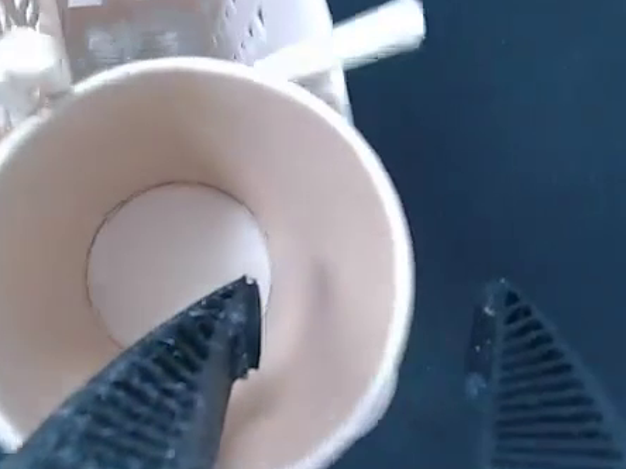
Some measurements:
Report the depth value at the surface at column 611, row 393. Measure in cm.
35.0 centimetres.
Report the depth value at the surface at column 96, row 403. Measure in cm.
9.3 centimetres.
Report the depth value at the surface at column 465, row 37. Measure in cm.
32.3 centimetres.
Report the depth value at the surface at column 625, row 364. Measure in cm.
35.2 centimetres.
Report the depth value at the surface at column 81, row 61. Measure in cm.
26.9 centimetres.
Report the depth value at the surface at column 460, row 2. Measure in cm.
32.2 centimetres.
